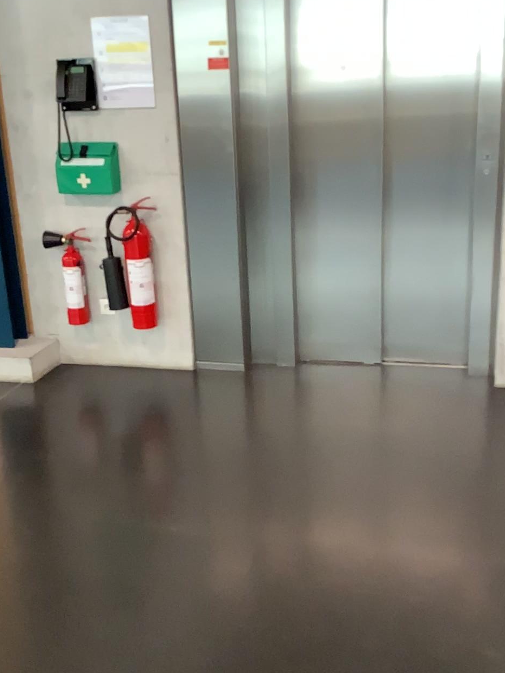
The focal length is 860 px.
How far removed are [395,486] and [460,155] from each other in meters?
1.78

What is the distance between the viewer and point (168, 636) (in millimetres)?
2490

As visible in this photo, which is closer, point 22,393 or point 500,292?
point 500,292

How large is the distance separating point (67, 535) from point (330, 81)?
8.10 ft

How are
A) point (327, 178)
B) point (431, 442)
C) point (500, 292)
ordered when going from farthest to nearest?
1. point (327, 178)
2. point (500, 292)
3. point (431, 442)

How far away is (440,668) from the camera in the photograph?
231cm

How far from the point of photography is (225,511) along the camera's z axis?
316cm

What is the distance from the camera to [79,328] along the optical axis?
4.69 metres

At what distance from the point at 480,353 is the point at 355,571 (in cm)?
199

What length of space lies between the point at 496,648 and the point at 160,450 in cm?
172

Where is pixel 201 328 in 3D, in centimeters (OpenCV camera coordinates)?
(-27, -4, 454)

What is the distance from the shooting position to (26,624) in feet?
8.46

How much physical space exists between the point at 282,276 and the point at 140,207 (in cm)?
81

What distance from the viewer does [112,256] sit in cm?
452

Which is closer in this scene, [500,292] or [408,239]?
[500,292]

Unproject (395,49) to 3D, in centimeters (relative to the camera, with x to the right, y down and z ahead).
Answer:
(69, -138, 407)

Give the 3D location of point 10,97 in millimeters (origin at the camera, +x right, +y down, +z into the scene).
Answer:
(-1240, -1224, 4374)

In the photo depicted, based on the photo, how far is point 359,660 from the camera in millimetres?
2353

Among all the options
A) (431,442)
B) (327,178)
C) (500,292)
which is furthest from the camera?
(327,178)

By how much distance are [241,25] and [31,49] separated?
3.55 ft

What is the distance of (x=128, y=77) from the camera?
4.17m

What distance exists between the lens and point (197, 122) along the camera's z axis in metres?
4.17

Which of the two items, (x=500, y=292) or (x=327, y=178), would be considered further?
(x=327, y=178)
